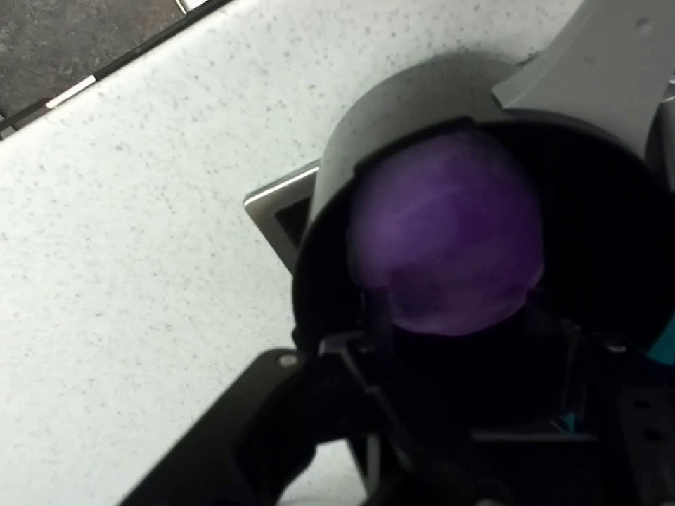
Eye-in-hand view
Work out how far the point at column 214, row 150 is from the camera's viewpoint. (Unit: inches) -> 8.7 in
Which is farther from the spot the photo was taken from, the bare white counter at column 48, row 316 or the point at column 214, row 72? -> the bare white counter at column 48, row 316
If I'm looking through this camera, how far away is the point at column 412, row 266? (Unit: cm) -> 17.0 cm
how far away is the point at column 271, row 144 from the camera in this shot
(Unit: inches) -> 8.5 in
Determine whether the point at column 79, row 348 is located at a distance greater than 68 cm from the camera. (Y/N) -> N
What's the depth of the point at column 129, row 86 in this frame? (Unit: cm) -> 20.7 cm
